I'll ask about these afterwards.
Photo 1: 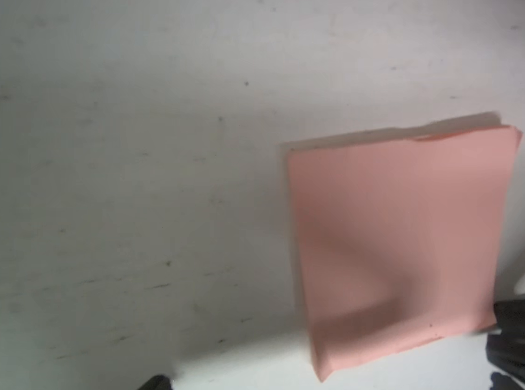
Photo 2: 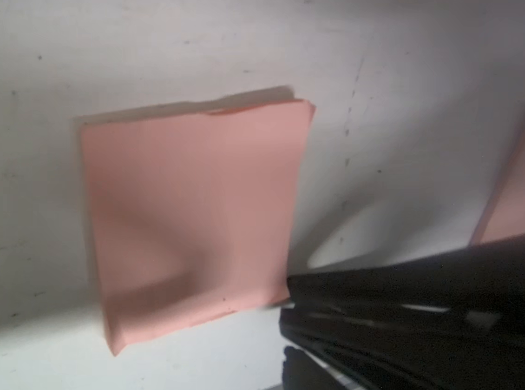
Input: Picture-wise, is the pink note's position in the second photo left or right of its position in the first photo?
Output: left
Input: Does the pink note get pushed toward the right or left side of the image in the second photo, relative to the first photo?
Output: left
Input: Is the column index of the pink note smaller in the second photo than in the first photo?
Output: yes
